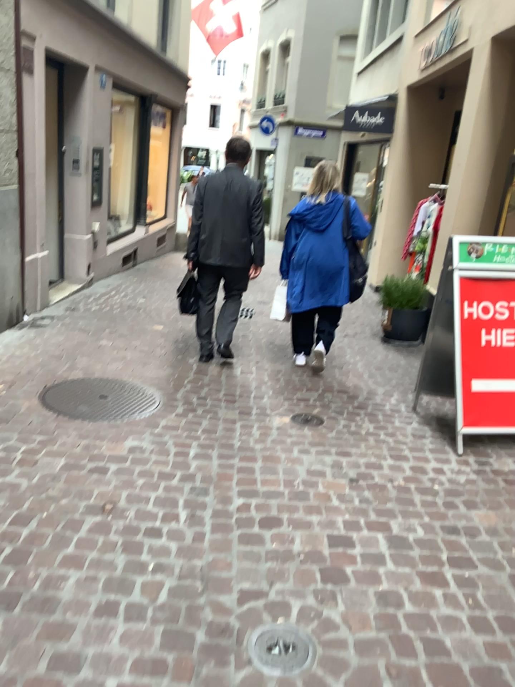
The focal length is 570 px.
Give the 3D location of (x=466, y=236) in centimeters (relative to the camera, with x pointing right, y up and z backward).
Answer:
(123, 58, -331)

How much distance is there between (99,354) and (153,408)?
105cm

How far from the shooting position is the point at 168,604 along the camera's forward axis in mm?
1825

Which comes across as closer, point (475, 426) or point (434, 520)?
point (434, 520)

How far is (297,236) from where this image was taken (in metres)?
4.25

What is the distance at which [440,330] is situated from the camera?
11.7ft

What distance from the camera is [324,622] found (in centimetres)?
179

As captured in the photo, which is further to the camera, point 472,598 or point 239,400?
point 239,400

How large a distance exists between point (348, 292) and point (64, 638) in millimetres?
3148

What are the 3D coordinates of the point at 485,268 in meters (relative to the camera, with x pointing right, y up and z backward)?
(1.27, 0.37, -3.13)

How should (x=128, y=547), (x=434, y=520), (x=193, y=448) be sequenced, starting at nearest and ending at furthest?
1. (x=128, y=547)
2. (x=434, y=520)
3. (x=193, y=448)

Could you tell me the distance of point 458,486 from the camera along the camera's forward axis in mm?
2721

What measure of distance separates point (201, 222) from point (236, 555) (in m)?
2.60

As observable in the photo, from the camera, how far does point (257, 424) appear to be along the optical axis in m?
3.29

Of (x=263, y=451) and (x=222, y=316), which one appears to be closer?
(x=263, y=451)

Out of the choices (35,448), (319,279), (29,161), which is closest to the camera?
(35,448)

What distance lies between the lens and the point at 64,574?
74.6 inches

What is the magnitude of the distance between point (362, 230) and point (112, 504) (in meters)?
2.76

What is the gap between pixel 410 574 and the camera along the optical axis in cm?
204

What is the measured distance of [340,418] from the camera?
11.4ft

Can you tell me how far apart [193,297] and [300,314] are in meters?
0.82

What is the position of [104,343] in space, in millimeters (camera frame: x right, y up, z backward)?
(-1203, -60, -4488)

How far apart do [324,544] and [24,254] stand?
11.9ft
